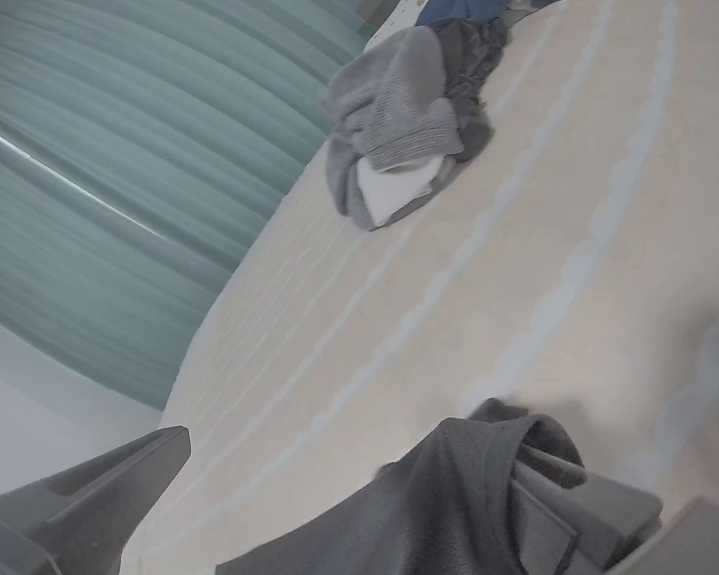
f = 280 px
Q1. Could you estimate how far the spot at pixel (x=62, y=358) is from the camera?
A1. 1442 millimetres.

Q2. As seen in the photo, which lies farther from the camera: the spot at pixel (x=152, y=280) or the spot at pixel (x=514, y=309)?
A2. The spot at pixel (x=152, y=280).

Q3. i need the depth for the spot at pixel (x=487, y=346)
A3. 145 millimetres.

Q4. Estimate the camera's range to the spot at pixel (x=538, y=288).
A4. 138 millimetres.

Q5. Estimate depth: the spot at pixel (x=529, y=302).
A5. 138 millimetres.

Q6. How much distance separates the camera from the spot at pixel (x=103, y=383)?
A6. 1661 millimetres.

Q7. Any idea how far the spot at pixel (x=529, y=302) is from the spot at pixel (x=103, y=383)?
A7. 2828 millimetres.

